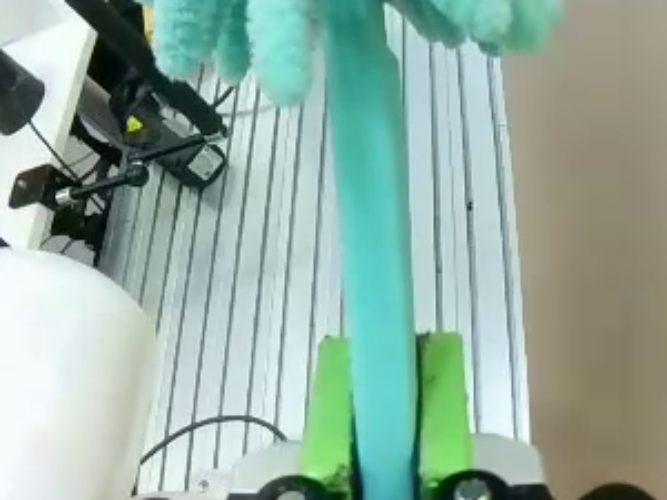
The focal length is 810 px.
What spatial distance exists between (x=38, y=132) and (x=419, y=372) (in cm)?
84.0

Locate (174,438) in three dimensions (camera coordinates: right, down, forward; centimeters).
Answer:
(-14.7, 17.6, 72.6)

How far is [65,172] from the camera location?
84.2cm

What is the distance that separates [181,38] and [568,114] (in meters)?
0.443

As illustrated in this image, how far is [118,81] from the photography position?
987mm

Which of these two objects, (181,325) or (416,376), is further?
(181,325)

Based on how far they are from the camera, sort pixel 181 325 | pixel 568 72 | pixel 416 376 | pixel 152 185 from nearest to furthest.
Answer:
pixel 416 376 → pixel 568 72 → pixel 181 325 → pixel 152 185

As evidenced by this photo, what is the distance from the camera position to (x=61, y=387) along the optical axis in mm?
297

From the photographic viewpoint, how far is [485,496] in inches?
3.99

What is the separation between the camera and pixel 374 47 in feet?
0.332

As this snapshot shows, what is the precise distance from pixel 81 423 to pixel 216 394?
0.439 meters

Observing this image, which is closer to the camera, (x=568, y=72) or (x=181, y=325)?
(x=568, y=72)

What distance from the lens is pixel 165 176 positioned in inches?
35.06

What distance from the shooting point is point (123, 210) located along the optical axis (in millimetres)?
902

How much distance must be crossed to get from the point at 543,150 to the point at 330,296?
0.272 metres

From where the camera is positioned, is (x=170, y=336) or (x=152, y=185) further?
(x=152, y=185)

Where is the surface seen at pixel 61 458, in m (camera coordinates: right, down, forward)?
(-0.102, 0.080, 0.287)

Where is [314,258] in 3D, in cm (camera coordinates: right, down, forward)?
(-1.8, 0.8, 74.5)

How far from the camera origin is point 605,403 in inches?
16.49

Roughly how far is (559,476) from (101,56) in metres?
0.787

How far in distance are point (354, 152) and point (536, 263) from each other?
1.276 ft

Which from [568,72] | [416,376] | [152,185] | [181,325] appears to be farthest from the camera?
[152,185]

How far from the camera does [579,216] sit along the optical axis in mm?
475
